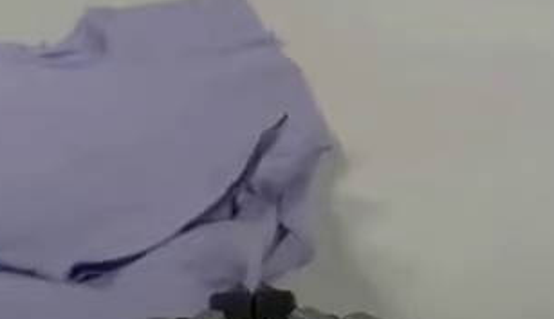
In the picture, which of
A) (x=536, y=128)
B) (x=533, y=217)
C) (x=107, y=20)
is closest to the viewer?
(x=533, y=217)

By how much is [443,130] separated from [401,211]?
96mm

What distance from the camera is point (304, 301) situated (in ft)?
0.990

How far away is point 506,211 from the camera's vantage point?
1.177ft

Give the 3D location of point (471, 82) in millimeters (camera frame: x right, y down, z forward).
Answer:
(154, -60, 481)

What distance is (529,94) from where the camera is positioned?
465mm

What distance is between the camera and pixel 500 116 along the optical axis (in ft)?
1.452

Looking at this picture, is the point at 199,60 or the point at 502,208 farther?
the point at 199,60

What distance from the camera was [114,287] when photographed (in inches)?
11.05

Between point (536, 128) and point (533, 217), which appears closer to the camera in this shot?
point (533, 217)

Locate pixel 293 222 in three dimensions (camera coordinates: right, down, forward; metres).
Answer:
(0.009, 0.035, 0.327)

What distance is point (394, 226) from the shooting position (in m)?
0.349

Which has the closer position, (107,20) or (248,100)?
(248,100)

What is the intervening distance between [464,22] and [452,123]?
0.173m

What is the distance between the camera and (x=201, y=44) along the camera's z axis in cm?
50.3

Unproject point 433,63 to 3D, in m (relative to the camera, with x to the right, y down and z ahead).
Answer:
(0.130, -0.078, 0.505)

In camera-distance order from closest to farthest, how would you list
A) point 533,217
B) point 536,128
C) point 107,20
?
1. point 533,217
2. point 536,128
3. point 107,20

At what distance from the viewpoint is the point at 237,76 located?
0.460 metres

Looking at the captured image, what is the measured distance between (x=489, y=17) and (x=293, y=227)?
1.170 ft

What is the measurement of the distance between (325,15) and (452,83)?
15.6 cm

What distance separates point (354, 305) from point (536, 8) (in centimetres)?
42.0

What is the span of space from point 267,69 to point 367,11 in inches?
6.72

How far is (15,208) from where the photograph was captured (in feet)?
1.148
